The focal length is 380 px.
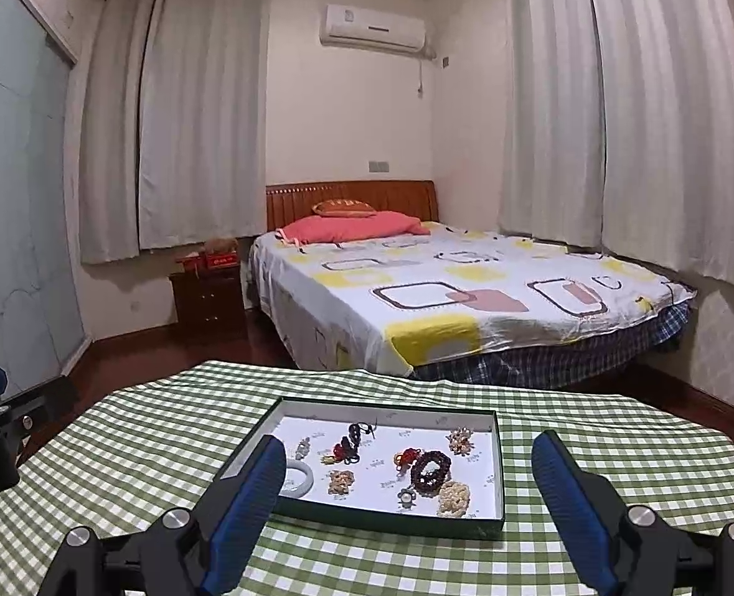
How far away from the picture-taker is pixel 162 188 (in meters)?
2.205

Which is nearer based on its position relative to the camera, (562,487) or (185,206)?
(562,487)

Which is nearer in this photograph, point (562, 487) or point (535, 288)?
point (562, 487)

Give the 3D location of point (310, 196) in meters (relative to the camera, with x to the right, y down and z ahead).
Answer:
(-0.416, -0.748, 2.715)

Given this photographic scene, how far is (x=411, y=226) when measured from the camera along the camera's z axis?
2493 millimetres

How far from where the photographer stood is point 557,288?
1.102 metres

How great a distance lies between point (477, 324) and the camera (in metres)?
0.802

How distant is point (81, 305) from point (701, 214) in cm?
361.5

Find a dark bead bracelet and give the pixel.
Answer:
(430, 472)

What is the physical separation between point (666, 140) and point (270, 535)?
186.8 cm

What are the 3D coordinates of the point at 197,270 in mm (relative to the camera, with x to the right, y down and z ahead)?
(-1041, -186, 2184)

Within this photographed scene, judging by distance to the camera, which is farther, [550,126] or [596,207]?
[550,126]

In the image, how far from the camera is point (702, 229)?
1111 millimetres

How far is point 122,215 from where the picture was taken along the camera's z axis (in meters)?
2.124

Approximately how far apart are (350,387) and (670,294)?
4.332ft

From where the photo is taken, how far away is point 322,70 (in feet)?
8.426

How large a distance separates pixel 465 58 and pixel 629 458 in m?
2.957

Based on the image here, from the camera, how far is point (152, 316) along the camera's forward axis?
8.016 feet
